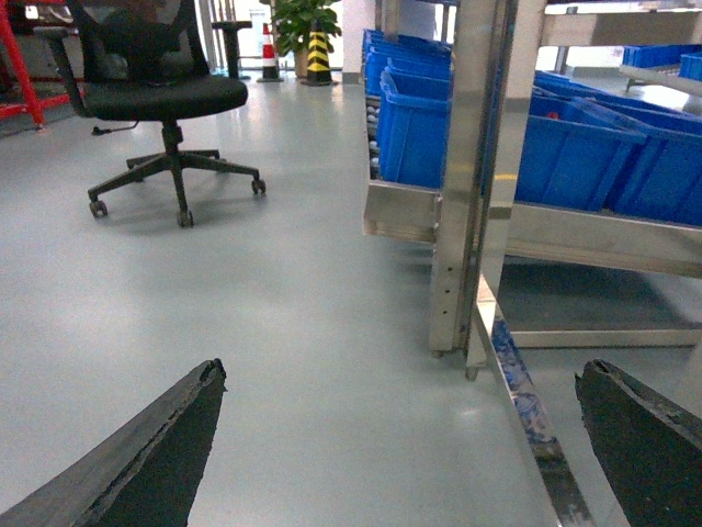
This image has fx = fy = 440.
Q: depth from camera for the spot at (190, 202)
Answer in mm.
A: 1693mm.
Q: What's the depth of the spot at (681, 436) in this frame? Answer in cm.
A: 7.0cm.
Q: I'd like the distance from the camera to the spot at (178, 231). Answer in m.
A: 1.480m.
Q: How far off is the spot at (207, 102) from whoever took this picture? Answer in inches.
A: 55.4in.
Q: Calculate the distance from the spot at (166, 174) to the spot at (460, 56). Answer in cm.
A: 170.0cm.
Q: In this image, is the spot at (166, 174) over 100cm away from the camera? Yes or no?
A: Yes.
